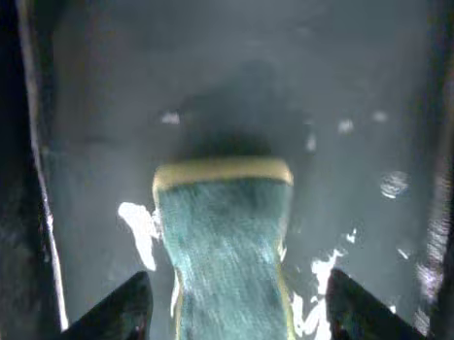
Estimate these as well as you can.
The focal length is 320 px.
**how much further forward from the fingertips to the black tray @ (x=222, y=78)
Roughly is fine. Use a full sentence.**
The gripper's remaining advance to be level with the black tray @ (x=222, y=78) is 6 cm.

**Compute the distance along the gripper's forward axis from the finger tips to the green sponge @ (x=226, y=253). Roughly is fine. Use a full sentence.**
Along the gripper's pointing direction, the green sponge @ (x=226, y=253) lies ahead of the fingertips by 2 cm.

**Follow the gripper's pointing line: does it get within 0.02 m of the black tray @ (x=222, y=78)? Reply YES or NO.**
NO

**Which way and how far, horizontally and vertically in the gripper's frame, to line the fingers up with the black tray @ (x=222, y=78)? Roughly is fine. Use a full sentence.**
In the gripper's frame, pointing the fingers straight at the black tray @ (x=222, y=78) calls for a shift of 1 cm left and 5 cm up.

